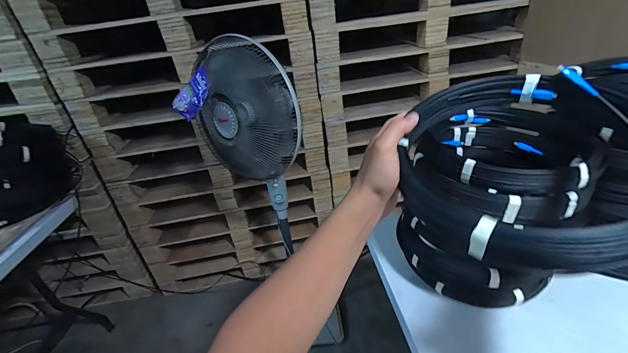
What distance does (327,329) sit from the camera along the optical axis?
1.276 metres

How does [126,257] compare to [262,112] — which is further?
[126,257]

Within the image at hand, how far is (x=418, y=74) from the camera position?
4.269 feet

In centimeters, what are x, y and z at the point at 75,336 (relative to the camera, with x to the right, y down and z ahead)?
(-111.2, 74.8, 144.4)

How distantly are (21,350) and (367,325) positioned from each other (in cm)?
153.8

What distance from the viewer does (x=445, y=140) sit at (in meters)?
0.654

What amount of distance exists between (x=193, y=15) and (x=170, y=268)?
3.947 feet

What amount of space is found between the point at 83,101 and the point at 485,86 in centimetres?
130.1

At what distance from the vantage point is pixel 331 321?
1.312 metres

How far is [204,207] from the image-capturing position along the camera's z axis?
1.465 meters

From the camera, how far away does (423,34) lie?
1209 millimetres

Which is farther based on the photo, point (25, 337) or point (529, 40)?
point (25, 337)

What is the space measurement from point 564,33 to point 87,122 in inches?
71.63

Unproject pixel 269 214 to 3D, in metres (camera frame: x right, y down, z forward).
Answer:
(-0.221, 0.193, 1.530)

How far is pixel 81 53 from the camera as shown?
1131 millimetres

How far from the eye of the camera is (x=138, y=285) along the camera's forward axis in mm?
1593

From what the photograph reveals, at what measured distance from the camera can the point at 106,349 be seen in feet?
4.651

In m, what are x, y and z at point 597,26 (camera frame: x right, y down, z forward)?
(0.967, -0.511, 1.016)

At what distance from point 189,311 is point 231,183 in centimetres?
74.0

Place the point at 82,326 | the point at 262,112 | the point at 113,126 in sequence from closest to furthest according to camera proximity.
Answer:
the point at 262,112 → the point at 113,126 → the point at 82,326

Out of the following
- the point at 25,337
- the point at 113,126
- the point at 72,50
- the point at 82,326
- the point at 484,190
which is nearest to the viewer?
the point at 484,190

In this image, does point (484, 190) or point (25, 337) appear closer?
point (484, 190)

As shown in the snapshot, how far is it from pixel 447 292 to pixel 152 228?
1363 mm
